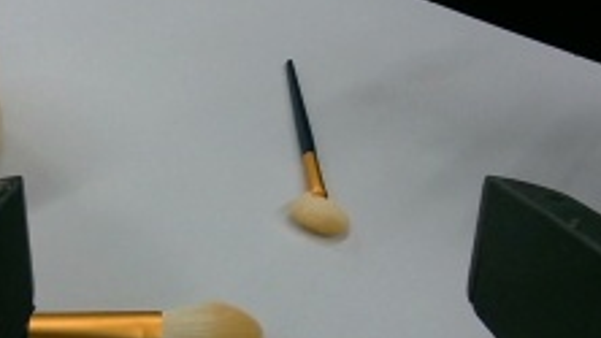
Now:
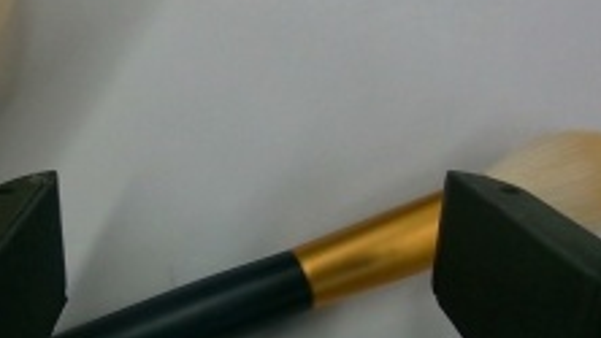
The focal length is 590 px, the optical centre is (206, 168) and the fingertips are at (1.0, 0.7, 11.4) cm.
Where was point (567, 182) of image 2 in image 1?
[192, 321]
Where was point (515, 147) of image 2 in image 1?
[191, 301]
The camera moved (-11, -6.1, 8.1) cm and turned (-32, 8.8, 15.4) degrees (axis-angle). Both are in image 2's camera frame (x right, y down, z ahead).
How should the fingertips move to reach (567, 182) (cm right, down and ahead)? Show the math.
Same point in image 1: (192, 321)
Lens distortion: small
Without the rotation = (192, 321) rotated by (32, -8.8, -15.4) degrees = (95, -3)
Shift in x = 95 − 567 = -472 px
Pixels from centre = 95 − 206 = -111 px
Depth = (focal length × move right − pixels from centre × move ahead) ÷ shift = (590 × (-11) − (-111) × 8.1) ÷ (-472) = (-6490 − (-899.1)) ÷ (-472) = -5590.9 ÷ (-472) = 11.8 cm
Right of the camera = (x − centre x) × depth ÷ focal length = (567 − 206) × 11.8 ÷ 590 = 7.2 cm
Down from the camera = (y − centre y) × depth ÷ focal length = (182 − 168) × 11.8 ÷ 590 = 0.3 cm
From the fingertips = (right, down, depth) − fingertips = (7.2, 0.3, 11.8) − (1.0, 0.7, 11.4) = (6.2, -0.4, 0.4) cm
Would closing now pinch that exact spot? no
